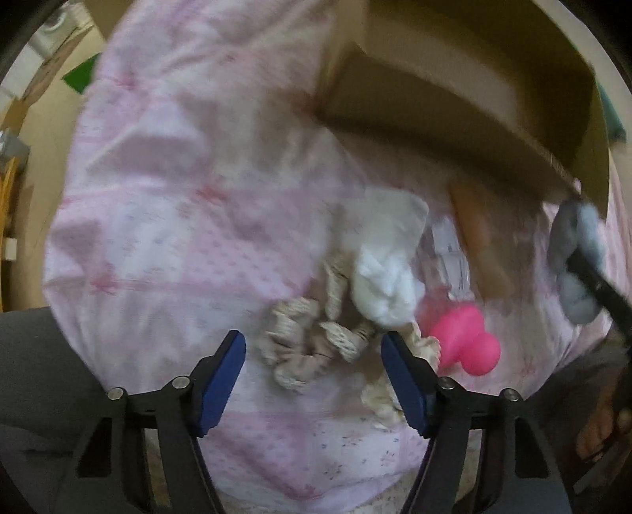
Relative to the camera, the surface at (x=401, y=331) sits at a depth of 111 millimetres.
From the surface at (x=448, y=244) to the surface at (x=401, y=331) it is 77 millimetres.
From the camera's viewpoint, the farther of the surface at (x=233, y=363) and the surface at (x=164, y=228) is the surface at (x=164, y=228).
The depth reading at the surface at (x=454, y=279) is 135 millimetres.
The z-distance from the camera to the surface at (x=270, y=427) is 113 millimetres.
